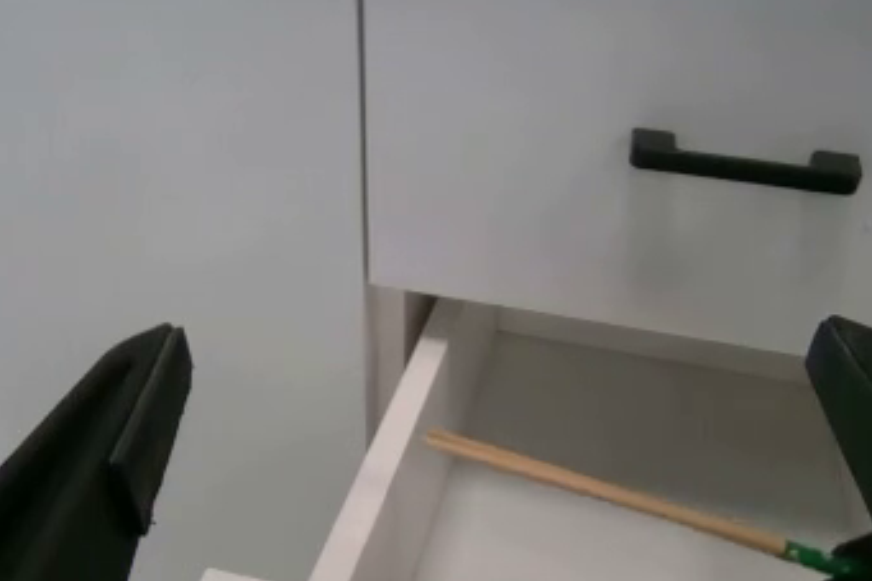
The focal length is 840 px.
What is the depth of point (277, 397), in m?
0.547
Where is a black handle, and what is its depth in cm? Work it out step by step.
Position in the image: (832, 175)
Endpoints: (633, 148), (859, 176)
Size in the image = sqrt((859 - 633)^2 + (176 - 148)^2) = 228 px
Real size ≈ 9.9 cm
Depth = focal length * real size / size in the image = 840 * 9.9 / 228 = 36.5 cm
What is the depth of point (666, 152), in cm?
38.1
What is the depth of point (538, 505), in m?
0.587
